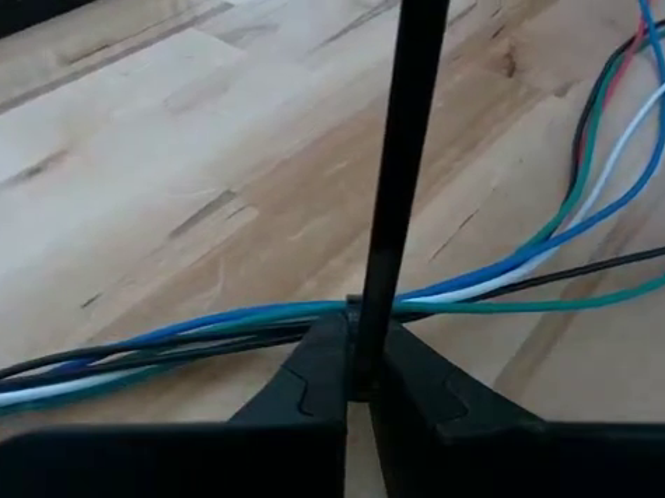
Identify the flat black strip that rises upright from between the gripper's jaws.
It is a black zip tie.

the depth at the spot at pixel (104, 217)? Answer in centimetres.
15.6

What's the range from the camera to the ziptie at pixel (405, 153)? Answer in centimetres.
6.1

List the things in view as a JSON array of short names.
["wires", "black zip tie", "black gripper jaws", "wooden surface"]

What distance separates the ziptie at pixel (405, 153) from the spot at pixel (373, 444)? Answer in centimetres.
7.4

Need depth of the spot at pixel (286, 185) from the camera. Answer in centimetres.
16.4

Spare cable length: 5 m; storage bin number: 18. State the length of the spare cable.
The spare cable is 5 m long.

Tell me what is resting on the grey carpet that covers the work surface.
The work surface isn't covered in grey carpet; it is bare light wood, with coloured wires lying on it.

